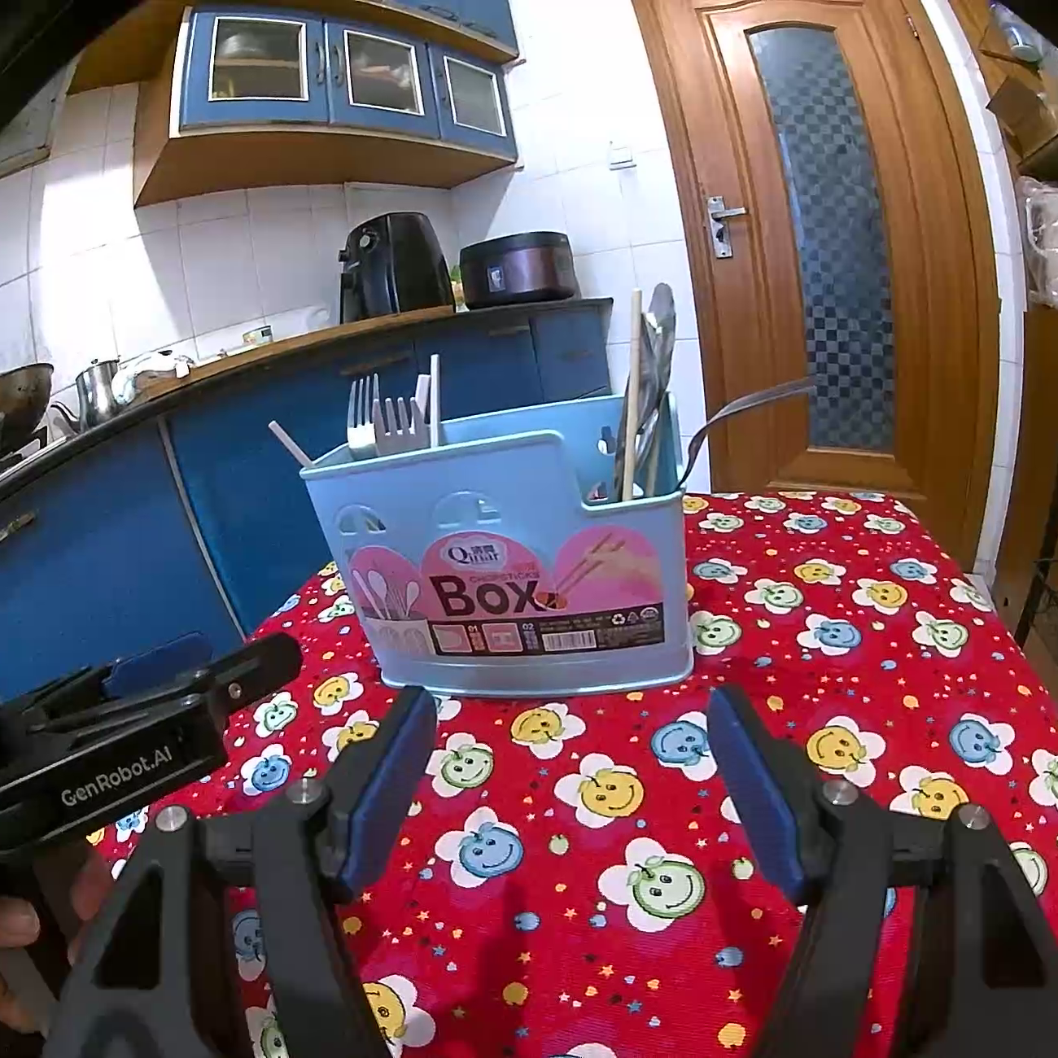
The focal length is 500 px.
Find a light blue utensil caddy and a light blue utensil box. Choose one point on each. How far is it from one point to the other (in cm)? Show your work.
Light blue utensil caddy: pixel (516, 475), depth ≈ 20.9 cm
Light blue utensil box: pixel (484, 578), depth ≈ 23.4 cm
Gap in the image plane ≈ 4.8 cm
Depth gap = 23.4 - 20.9 = 2.5 cm
Total distance = sqrt(gap in the image plane^2 + depth gap^2) = sqrt(4.8^2 + 2.5^2) = 5.4 cm
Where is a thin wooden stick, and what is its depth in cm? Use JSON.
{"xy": [633, 391], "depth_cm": 22.7}
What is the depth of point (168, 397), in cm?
43.4
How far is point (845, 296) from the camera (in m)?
1.026
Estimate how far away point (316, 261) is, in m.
1.050
